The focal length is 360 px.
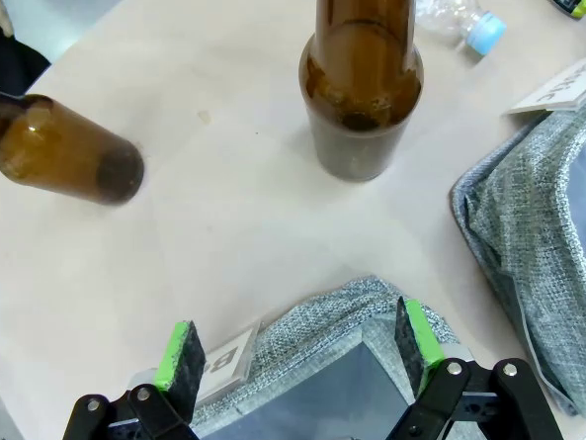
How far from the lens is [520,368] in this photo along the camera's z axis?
8.1 cm

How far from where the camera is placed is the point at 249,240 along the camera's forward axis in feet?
0.82

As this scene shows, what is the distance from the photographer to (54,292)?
0.27 metres

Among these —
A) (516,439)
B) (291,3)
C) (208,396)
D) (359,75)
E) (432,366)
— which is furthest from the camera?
(291,3)

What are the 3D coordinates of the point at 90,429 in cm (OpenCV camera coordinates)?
(-5.2, 5.4, 7.0)

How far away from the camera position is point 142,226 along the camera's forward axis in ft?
0.86

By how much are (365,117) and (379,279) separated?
0.13 metres

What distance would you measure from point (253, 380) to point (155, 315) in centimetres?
13.0

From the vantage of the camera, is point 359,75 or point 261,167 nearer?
point 359,75

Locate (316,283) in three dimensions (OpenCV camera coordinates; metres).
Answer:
(0.016, 0.043, 0.242)

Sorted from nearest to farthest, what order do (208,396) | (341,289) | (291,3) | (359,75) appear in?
(359,75) < (208,396) < (341,289) < (291,3)

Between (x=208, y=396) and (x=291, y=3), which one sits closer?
(x=208, y=396)

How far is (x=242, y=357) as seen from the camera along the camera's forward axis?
0.18 m

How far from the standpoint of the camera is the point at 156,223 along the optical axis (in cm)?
26.0

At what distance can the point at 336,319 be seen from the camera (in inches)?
6.84

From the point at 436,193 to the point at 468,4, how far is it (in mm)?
183

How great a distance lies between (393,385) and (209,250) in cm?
16.2

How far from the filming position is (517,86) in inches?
9.35

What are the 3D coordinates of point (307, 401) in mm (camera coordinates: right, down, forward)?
(11, 126, 226)

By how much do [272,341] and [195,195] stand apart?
0.417 ft

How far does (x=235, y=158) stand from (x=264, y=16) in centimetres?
13.0

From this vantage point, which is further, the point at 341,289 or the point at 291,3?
the point at 291,3

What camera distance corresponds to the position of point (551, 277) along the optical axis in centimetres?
13.4
